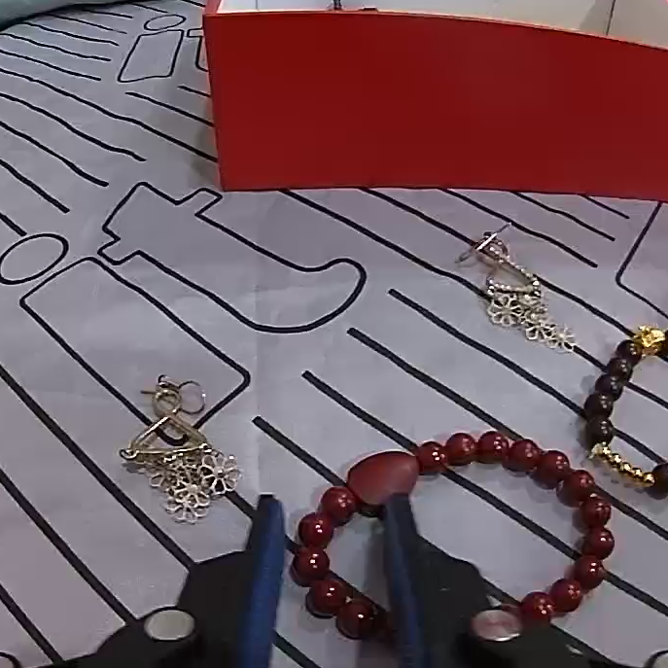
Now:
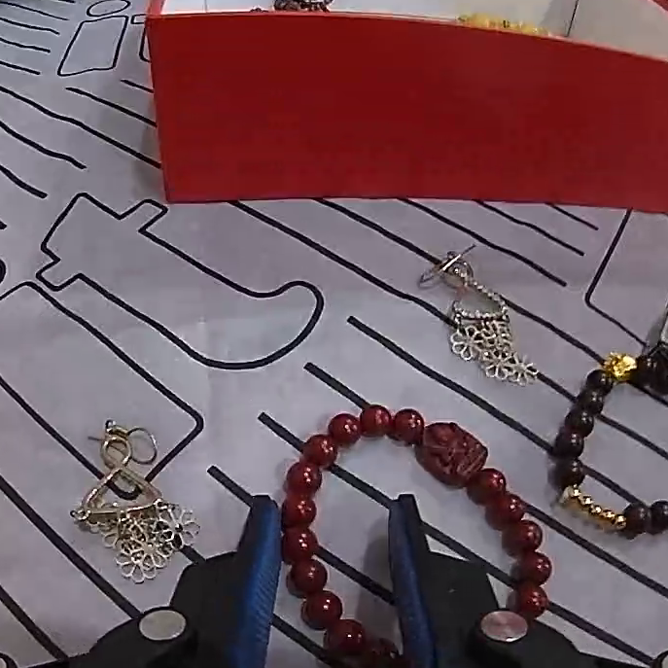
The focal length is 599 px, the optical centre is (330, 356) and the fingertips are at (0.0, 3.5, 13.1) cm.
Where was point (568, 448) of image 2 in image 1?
[598, 410]
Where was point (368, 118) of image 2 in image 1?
[409, 111]
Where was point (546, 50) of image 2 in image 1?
[573, 46]
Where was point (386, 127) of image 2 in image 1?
[426, 120]
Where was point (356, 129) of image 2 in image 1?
[398, 122]
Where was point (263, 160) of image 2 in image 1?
[312, 153]
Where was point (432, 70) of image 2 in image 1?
[467, 66]
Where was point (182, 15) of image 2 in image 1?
[237, 13]
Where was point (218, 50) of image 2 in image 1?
[270, 47]
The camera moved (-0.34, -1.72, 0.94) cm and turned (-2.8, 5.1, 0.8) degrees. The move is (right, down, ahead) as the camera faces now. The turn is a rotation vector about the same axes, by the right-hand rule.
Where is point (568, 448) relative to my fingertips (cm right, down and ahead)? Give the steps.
In image 1: (598, 410)
Lens distortion: large, but it mostly cancels out here
With the camera's turn undone = (598, 410) rotated by (2.8, -5.1, -0.8) degrees = (536, 376)
Parallax in y = 376 - 448 = -72 px
Pixels from centre = 376 - 356 = 20 px
Depth = (focal length * move down - pixels from centre * move ahead) / parallax = (599 * (-1.72) - 20 * 0.94) / (-72) = (-1030.28 - 18.8) / (-72) = -1049.08 / (-72) = 14.6 cm
Right of the camera ≈ 6.2 cm
Down from the camera ≈ 2.4 cm
Offset = (right, down, depth) - fingertips = (6.2, 2.4, 14.6) - (0.0, 3.5, 13.1) = (6.2, -1.1, 1.5) cm
Between the fingers? no
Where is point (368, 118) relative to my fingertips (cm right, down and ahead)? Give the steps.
In image 1: (409, 111)
Lens distortion: too large to triangulate
Estimated depth ≈ 16.8 cm
Right of the camera ≈ 1.1 cm
Down from the camera ≈ -7.1 cm
Offset = (right, down, depth) - fingertips = (1.1, -7.1, 16.8) - (0.0, 3.5, 13.1) = (1.1, -10.6, 3.7) cm
Between the fingers? no
